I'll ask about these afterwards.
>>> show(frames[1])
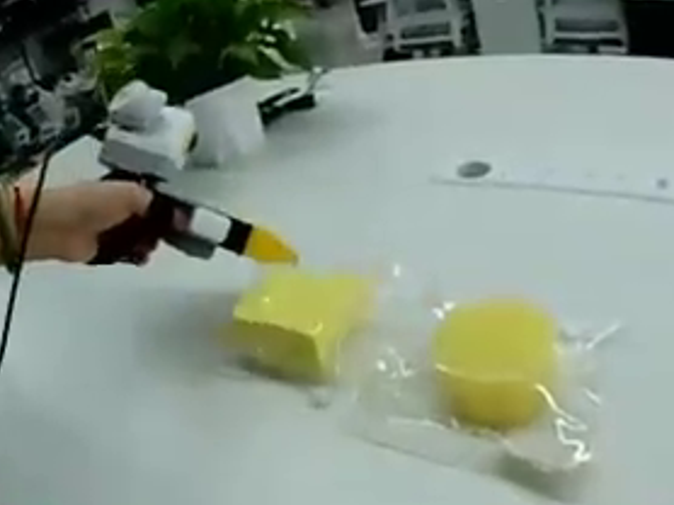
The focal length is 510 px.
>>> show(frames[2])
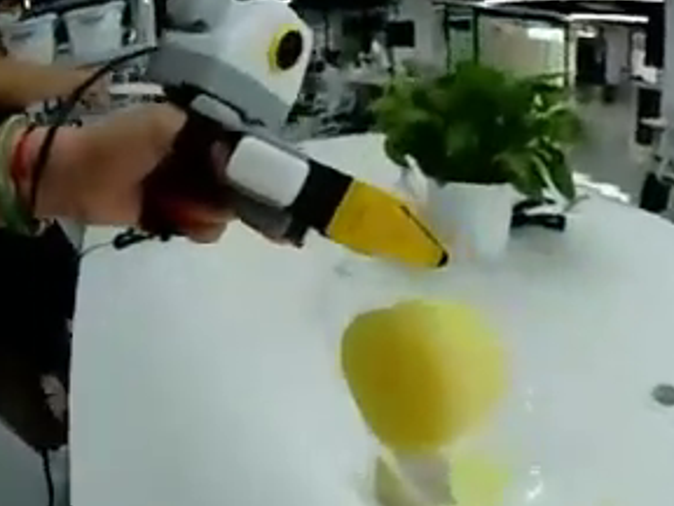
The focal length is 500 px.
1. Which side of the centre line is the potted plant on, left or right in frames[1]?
Left
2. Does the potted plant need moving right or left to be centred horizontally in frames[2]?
Left
